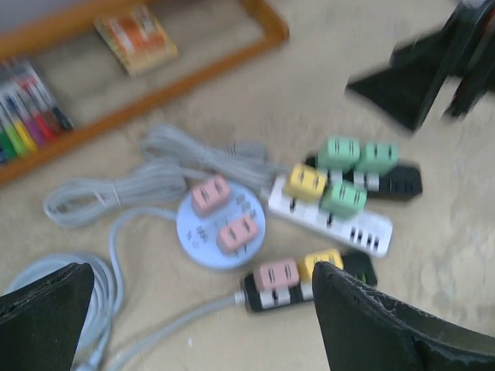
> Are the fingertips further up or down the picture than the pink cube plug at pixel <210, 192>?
down
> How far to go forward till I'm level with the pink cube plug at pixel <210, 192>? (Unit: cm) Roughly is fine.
21 cm
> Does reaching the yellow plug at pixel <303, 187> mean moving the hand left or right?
right
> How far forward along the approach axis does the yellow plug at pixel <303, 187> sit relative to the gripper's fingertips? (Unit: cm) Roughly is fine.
22 cm
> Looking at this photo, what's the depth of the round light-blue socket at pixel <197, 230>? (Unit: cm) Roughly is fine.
44 cm
